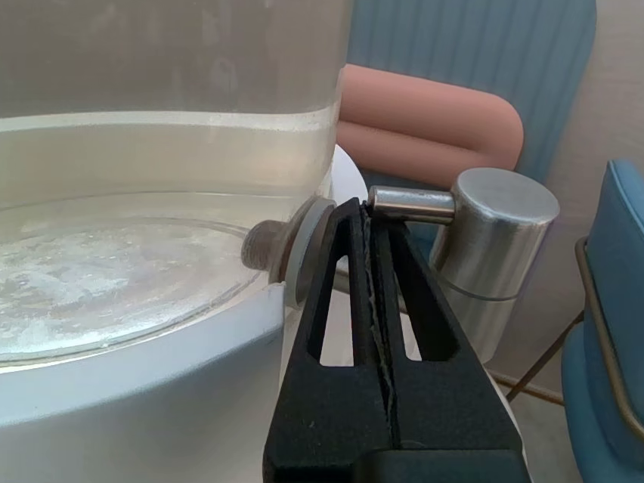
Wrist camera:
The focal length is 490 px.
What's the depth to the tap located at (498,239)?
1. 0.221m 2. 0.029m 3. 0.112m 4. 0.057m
3.
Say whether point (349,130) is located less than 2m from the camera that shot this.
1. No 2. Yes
2.
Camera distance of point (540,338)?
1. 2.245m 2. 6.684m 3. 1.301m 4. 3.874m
3.
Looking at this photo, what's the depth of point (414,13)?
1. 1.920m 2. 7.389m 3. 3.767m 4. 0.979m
4.
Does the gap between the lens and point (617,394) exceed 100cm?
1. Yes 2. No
2.
